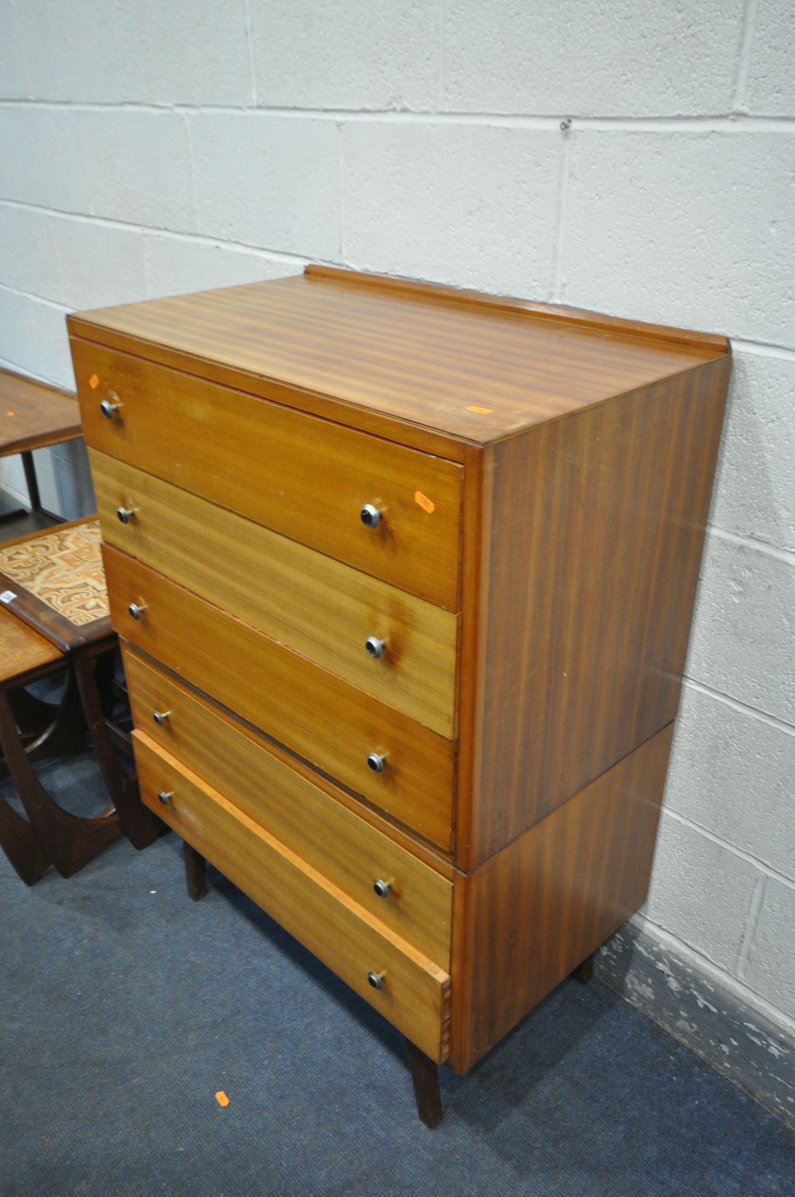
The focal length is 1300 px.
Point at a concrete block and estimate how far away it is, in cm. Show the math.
Location: (453, 204)
Endpoints: (345, 184), (553, 223)
Apparent span = sqrt((553 - 345)^2 + (223 - 184)^2) = 212 px
Real span: about 34.1 cm
Distance = focal length * real span / apparent span = 1300 * 34.1 / 212 = 209.1 cm
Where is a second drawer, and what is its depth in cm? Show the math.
Location: (286, 589)
Endpoints: (92, 478), (452, 682)
Apparent span = sqrt((452 - 92)^2 + (682 - 478)^2) = 414 px
Real span: about 58.1 cm
Distance = focal length * real span / apparent span = 1300 * 58.1 / 414 = 182.4 cm
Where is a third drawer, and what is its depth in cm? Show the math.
Location: (289, 698)
Endpoints: (107, 576), (452, 806)
Apparent span = sqrt((452 - 107)^2 + (806 - 576)^2) = 415 px
Real span: about 61.2 cm
Distance = focal length * real span / apparent span = 1300 * 61.2 / 415 = 191.7 cm
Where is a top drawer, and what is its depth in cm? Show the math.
Location: (280, 467)
Endpoints: (76, 374), (456, 546)
Apparent span = sqrt((456 - 76)^2 + (546 - 374)^2) = 417 px
Real span: about 55.9 cm
Distance = focal length * real span / apparent span = 1300 * 55.9 / 417 = 174.3 cm
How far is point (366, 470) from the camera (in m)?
1.617
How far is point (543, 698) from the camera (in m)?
1.746
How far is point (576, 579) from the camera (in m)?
1.698
